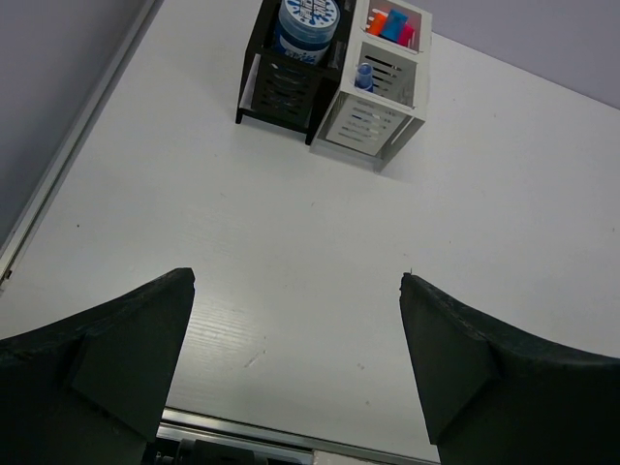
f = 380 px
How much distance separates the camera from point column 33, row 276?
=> 392 millimetres
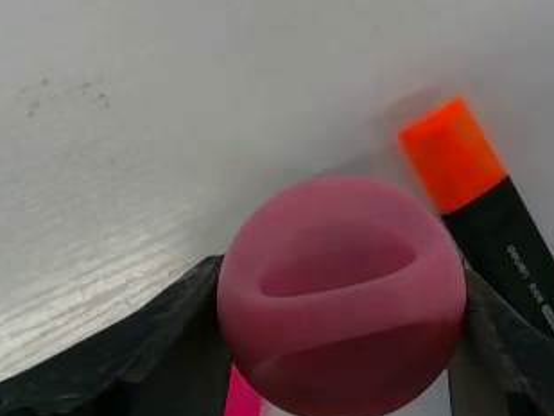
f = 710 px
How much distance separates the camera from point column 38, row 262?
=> 238 millimetres
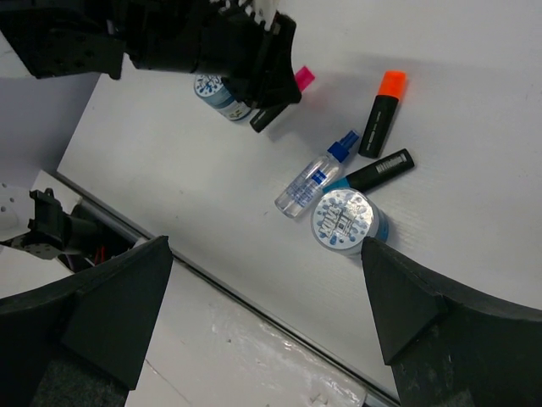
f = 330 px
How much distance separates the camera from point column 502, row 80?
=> 341 millimetres
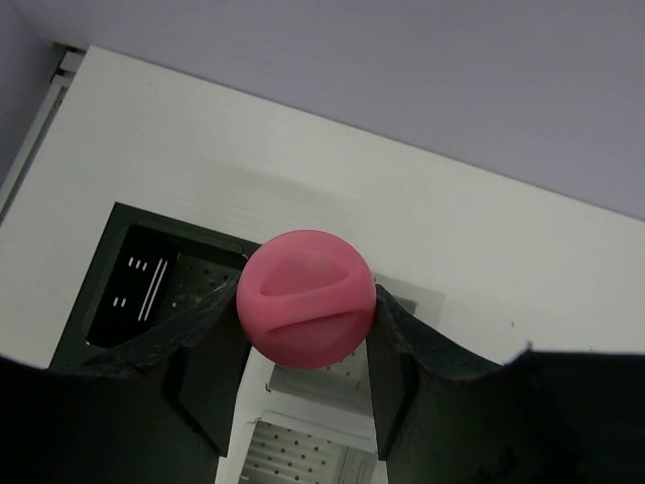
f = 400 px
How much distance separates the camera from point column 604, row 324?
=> 386 millimetres
